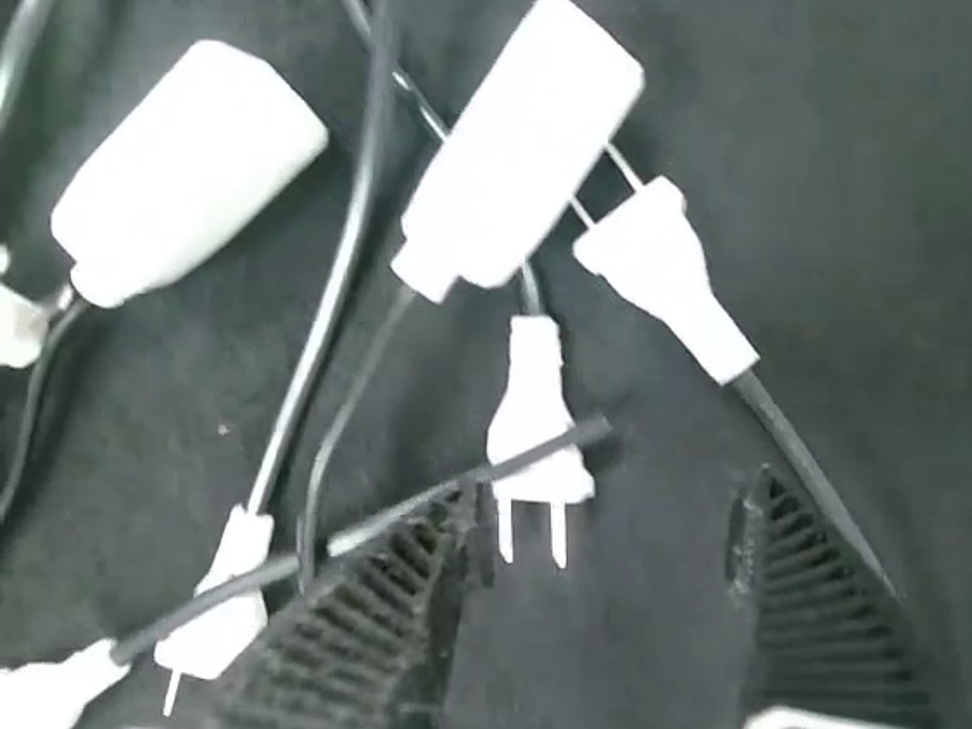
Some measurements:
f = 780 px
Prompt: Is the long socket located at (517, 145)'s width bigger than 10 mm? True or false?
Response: True.

